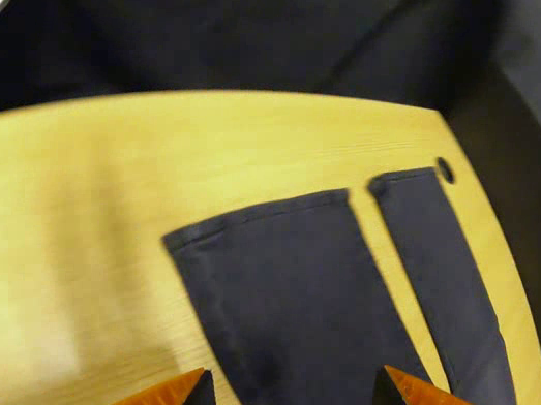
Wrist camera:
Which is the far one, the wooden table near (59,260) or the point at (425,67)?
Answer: That would be the point at (425,67).
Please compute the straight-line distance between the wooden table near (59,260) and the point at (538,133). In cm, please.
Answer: Approximately 81.7 cm.
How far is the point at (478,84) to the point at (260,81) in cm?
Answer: roughly 50.8 cm
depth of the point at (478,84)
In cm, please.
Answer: Estimated at 60.9 cm.
